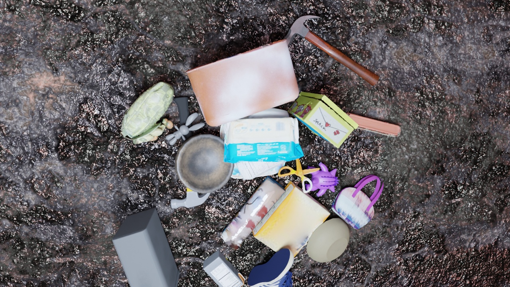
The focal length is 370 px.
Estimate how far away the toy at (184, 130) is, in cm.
101.2
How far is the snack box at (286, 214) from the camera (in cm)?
110.0
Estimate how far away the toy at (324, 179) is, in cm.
109.8
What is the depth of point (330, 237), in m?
1.083
